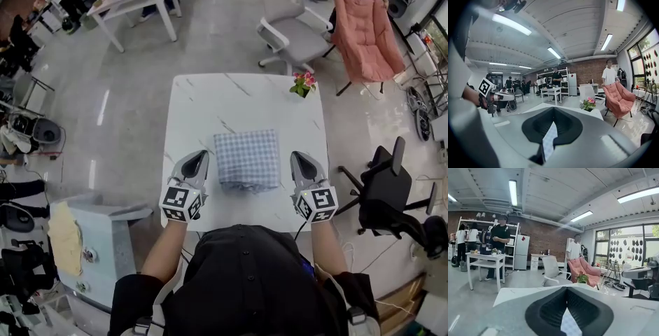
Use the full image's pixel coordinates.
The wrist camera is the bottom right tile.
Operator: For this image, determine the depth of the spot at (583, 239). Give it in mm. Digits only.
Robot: 4648
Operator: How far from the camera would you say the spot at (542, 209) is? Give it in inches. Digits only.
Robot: 123.8
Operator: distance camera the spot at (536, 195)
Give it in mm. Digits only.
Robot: 2214
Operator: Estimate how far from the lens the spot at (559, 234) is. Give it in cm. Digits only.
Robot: 431.2
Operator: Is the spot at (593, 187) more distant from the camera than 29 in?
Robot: Yes
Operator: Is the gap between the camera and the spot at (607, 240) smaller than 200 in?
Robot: Yes
